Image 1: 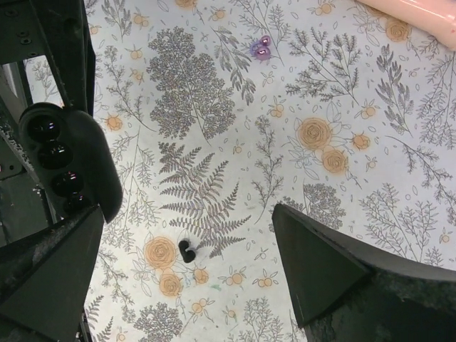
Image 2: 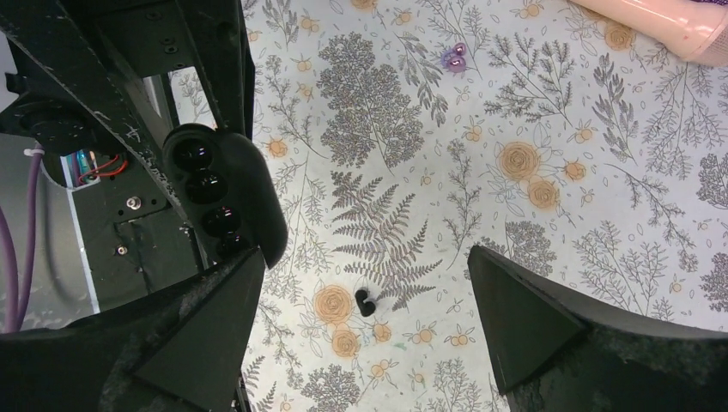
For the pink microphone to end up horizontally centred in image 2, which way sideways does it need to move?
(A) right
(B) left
(B)
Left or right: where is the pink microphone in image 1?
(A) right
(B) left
(A)
